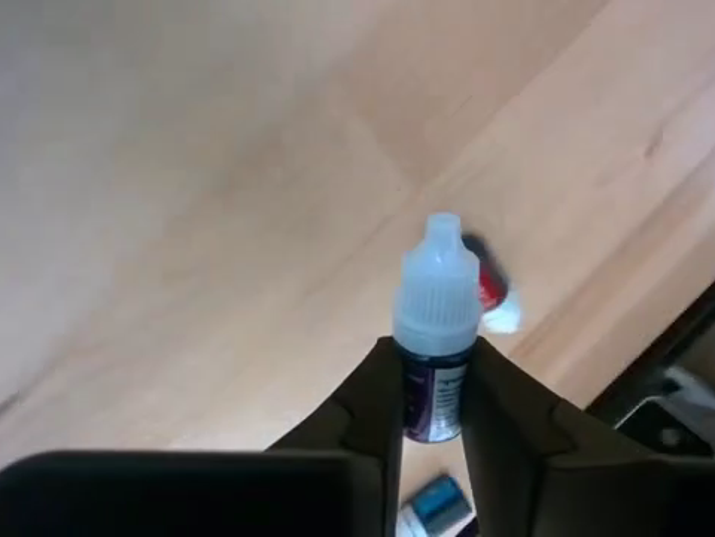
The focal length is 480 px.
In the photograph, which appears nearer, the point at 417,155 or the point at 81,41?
the point at 81,41

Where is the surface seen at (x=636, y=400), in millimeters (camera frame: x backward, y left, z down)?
(-259, -156, 74)

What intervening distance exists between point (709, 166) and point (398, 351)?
0.203 m

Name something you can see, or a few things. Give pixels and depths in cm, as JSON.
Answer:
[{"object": "small dropper bottle", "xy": [432, 336], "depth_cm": 9.0}]

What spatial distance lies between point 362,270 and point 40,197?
0.286 ft

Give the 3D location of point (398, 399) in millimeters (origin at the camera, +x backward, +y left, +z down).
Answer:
(-75, -6, 21)

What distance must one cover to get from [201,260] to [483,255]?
99mm

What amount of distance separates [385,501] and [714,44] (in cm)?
21.2

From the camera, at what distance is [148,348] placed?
0.450 feet

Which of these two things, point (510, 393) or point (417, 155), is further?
point (417, 155)

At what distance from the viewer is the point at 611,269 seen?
0.706 feet

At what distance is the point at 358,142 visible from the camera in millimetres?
136

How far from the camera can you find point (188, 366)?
145mm

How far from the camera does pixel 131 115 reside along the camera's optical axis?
0.362 feet

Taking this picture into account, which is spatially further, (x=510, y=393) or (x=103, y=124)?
(x=103, y=124)

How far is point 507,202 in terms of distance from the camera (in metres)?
0.169

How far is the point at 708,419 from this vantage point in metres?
0.246

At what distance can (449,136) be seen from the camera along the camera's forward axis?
0.147m
